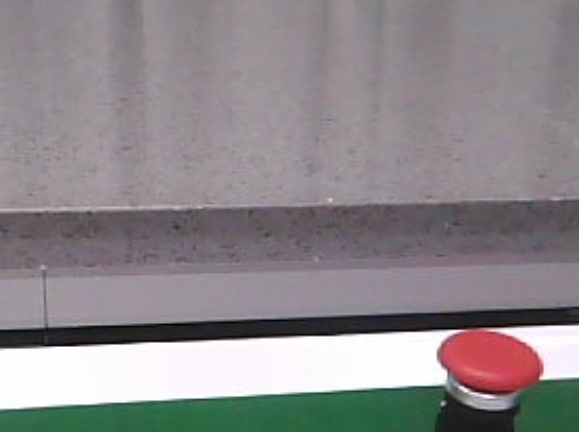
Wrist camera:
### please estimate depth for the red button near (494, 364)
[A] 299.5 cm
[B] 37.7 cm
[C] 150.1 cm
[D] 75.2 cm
[B] 37.7 cm

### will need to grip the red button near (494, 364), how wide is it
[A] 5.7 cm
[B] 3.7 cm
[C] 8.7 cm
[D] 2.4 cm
[B] 3.7 cm

